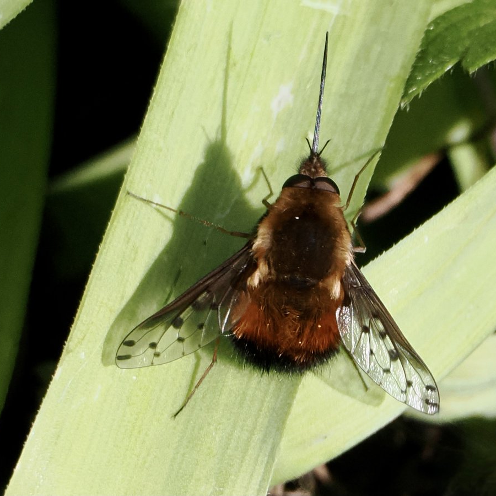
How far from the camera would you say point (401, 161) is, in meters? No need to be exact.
roughly 0.07 m
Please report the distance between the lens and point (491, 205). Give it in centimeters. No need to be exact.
roughly 6 cm
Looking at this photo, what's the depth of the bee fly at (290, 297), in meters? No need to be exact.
roughly 0.06 m
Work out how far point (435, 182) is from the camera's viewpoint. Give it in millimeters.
roughly 75 mm
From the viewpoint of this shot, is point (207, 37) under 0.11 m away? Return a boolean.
true
